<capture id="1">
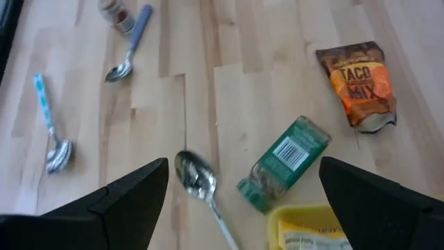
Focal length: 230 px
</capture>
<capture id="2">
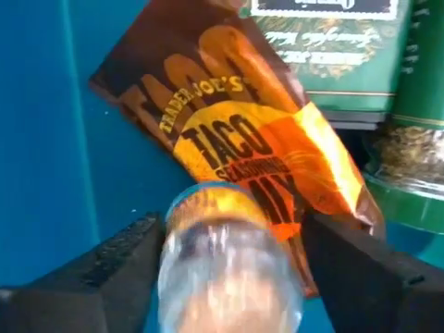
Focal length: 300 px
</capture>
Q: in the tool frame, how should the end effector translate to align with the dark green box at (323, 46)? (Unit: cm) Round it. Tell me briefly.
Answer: Just 3 centimetres right and 6 centimetres up.
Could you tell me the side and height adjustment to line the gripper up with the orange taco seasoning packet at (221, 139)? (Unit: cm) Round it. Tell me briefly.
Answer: Just 0 centimetres left and 3 centimetres up.
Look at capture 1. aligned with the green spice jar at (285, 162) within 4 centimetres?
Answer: No
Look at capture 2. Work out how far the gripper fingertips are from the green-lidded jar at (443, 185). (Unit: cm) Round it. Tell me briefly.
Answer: Approximately 7 centimetres.
